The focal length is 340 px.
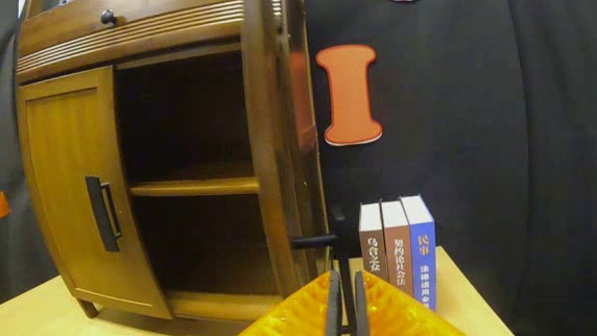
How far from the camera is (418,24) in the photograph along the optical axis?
871mm

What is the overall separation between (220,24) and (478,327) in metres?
0.738

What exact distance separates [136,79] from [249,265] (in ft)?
1.873

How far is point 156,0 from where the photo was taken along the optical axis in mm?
443

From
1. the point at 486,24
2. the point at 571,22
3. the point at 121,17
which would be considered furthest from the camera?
the point at 486,24

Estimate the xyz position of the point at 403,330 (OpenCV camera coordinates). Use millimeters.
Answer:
(31, 61, 93)

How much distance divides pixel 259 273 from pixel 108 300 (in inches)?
14.73

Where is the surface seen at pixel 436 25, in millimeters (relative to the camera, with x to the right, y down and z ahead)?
(417, -482, 862)

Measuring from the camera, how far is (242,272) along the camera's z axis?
2.610 feet

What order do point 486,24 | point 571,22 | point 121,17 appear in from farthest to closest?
point 486,24 → point 571,22 → point 121,17

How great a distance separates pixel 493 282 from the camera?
98.0 centimetres

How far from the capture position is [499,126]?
2.890 ft

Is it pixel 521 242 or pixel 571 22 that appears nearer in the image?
pixel 571 22

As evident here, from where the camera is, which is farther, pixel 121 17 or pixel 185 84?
pixel 185 84

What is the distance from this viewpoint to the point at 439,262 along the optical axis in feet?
2.692

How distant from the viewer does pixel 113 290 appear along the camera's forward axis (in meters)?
0.584

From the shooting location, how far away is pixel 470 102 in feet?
2.918

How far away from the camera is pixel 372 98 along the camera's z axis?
0.938 metres

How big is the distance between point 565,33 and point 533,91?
235 mm

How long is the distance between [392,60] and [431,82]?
14.1 cm

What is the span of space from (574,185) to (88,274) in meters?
1.277

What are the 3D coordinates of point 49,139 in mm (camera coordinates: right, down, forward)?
(-487, -37, 515)

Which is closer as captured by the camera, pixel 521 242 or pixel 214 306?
pixel 214 306
